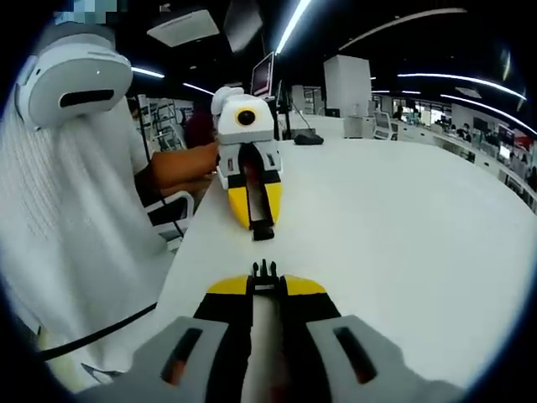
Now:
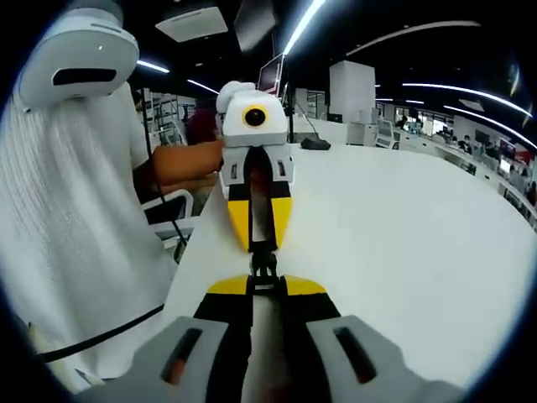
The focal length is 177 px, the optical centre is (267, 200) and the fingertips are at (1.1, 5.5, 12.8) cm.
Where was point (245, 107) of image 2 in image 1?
[237, 109]
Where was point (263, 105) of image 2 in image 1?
[252, 107]
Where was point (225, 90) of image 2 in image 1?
[218, 94]
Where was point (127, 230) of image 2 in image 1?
[132, 232]
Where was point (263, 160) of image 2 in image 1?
[255, 154]
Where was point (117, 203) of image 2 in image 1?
[122, 207]
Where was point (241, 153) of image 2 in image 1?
[234, 149]
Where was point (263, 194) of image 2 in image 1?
[257, 185]
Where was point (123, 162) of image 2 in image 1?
[125, 169]
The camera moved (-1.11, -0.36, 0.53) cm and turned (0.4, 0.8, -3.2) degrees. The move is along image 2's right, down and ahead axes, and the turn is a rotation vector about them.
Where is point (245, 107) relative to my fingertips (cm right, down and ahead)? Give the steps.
In image 1: (237, 109)
Lens distortion: small
Corrected for the turn = (237, 109) rotated by (-0.4, -0.8, 3.2) degrees = (240, 109)
Disparity in x = 240 − 245 = -5 px, too small to triangulate
Depth by eye ≈ 17.7 cm
Right of the camera ≈ -2.5 cm
Down from the camera ≈ -10.4 cm
From the fingertips = (right, down, depth) − fingertips = (-2.5, -10.4, 17.7) − (1.1, 5.5, 12.8) = (-3.6, -15.9, 4.9) cm
Would closing now pinch that exact spot? no
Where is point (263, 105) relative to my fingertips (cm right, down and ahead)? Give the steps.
In image 1: (252, 107)
Lens distortion: small
Corrected for the turn = (252, 107) rotated by (-0.4, -0.8, 3.2) degrees = (255, 108)
Disparity in x = 255 − 263 = -8 px, too small to triangulate
Depth by eye ≈ 17.7 cm
Right of the camera ≈ -0.5 cm
Down from the camera ≈ -10.5 cm
From the fingertips = (right, down, depth) − fingertips = (-0.5, -10.5, 17.7) − (1.1, 5.5, 12.8) = (-1.6, -16.0, 4.9) cm
Would closing now pinch that exact spot? no
